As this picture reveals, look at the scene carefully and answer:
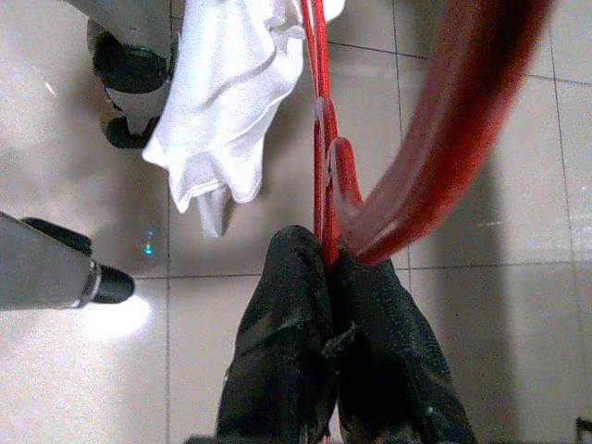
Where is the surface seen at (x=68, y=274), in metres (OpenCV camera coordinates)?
(-0.230, 0.057, 0.372)

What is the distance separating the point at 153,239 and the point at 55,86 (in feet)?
1.109

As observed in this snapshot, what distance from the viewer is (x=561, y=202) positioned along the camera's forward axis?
1.017m

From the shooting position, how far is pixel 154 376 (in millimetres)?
681

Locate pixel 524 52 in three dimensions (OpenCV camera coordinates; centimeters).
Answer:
(2.9, -2.1, 4.7)

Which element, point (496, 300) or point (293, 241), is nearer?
point (293, 241)

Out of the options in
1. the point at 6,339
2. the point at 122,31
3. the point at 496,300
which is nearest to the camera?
the point at 122,31

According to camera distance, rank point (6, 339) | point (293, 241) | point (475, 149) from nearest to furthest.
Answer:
point (475, 149), point (293, 241), point (6, 339)

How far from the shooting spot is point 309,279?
0.222ft

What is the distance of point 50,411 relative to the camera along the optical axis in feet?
2.070

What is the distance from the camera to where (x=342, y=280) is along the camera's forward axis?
0.072 metres

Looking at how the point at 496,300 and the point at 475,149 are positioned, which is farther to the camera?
the point at 496,300

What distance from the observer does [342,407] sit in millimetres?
62

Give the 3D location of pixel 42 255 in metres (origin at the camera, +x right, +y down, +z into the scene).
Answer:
(-0.219, 0.032, 0.316)

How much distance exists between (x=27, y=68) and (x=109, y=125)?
0.608ft

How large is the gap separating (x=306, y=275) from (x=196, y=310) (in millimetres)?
693

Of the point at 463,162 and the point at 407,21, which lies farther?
the point at 407,21

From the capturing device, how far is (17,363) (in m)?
0.620

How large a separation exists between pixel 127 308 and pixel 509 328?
890mm

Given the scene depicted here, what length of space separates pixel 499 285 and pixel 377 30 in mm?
712

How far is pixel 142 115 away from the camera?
1.775ft

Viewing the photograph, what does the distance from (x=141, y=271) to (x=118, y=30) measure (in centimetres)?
45.1

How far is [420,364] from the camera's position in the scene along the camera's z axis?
0.057 metres
